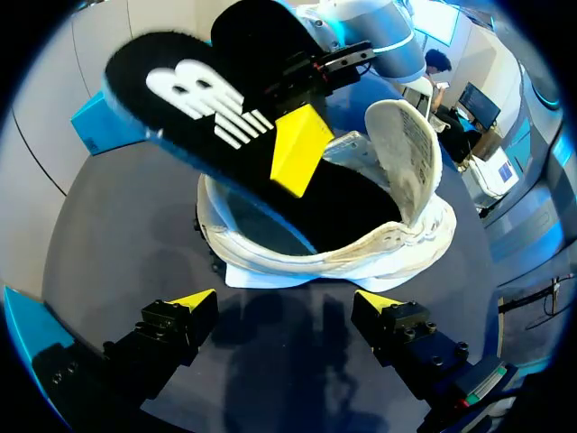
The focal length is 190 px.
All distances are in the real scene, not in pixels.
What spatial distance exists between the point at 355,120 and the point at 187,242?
379 millimetres

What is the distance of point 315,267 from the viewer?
4.67 inches

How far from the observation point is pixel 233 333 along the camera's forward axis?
0.160 m

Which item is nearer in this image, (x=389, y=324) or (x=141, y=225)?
(x=389, y=324)

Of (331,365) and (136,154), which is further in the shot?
(136,154)

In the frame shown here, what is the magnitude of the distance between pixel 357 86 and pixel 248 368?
69.7cm

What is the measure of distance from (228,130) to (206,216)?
0.062 metres

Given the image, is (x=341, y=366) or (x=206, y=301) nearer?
(x=206, y=301)

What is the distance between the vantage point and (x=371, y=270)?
5.91 inches

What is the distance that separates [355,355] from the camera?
15.1cm

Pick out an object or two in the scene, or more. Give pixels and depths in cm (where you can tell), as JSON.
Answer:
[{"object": "insole", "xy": [199, 99]}, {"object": "shoe", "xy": [379, 248], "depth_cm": 11.2}, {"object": "tongue", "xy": [405, 143], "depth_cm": 9.5}]

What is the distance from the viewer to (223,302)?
17.4 centimetres

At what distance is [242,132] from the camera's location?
72mm

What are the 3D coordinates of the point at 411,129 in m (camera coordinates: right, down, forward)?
(0.071, -0.052, 0.082)

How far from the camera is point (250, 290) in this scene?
0.182m

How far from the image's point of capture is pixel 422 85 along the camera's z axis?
0.903 m

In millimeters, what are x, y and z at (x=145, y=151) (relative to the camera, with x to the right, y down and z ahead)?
(-275, -136, 278)
